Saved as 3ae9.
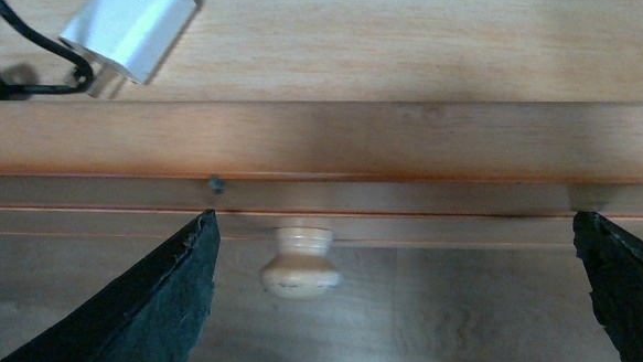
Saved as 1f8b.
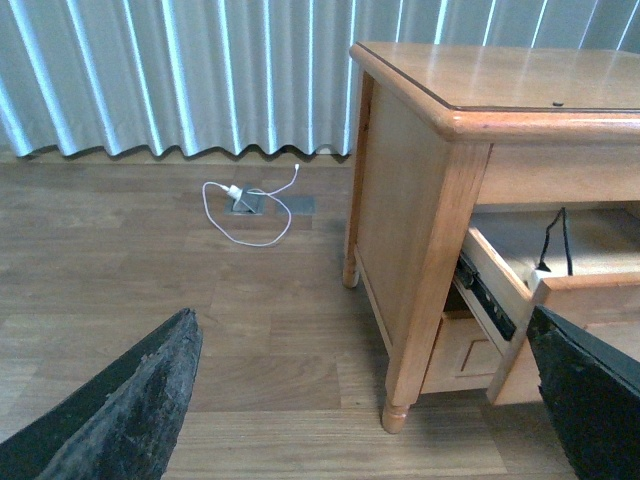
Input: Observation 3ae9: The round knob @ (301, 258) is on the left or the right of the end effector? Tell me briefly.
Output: Left, no doubt.
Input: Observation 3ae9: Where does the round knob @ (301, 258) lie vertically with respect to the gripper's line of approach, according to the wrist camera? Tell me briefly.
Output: Around 18 millimeters down, I think.
